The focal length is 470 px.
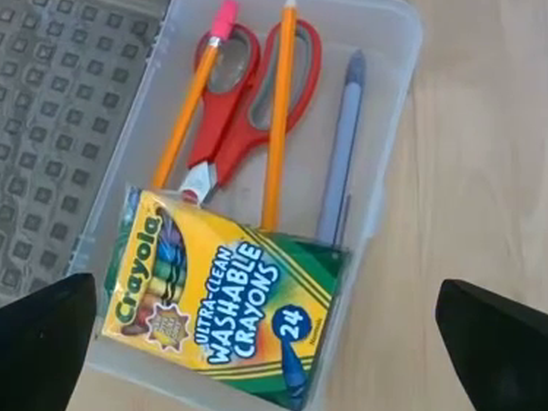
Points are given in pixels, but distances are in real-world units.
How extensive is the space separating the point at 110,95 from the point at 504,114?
224 millimetres

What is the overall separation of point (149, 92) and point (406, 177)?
0.479 ft

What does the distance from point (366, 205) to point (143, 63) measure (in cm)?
15.9

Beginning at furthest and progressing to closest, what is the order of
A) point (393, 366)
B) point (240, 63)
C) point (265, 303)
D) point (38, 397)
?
point (240, 63) > point (393, 366) > point (265, 303) > point (38, 397)

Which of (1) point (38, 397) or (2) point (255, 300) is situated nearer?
(1) point (38, 397)

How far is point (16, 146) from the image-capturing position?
0.279 metres

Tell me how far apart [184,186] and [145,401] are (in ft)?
0.383

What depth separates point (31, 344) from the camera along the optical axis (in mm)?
73

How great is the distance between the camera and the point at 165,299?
0.208m

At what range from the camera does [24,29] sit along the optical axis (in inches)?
11.72

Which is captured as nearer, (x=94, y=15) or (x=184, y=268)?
(x=184, y=268)

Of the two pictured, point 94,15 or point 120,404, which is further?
point 94,15

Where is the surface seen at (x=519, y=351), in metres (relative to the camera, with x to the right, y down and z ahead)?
(0.042, 0.025, 0.085)

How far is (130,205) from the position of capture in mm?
229

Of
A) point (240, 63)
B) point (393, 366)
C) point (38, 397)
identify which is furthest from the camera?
point (240, 63)

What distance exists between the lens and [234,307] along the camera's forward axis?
0.201 meters

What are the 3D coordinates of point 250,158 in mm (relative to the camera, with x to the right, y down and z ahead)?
(-14, -26, 266)

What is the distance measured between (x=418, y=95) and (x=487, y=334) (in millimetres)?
202

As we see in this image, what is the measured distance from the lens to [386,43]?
0.263 m

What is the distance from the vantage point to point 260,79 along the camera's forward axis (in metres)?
0.268

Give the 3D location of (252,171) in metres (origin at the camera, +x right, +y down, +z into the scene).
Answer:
(-0.013, -0.019, 0.264)

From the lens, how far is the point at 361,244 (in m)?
0.228

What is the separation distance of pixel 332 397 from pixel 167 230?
0.381ft
